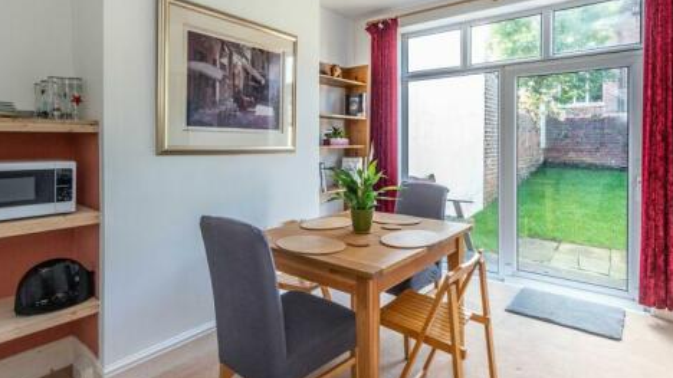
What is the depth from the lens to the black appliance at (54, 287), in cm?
187.5
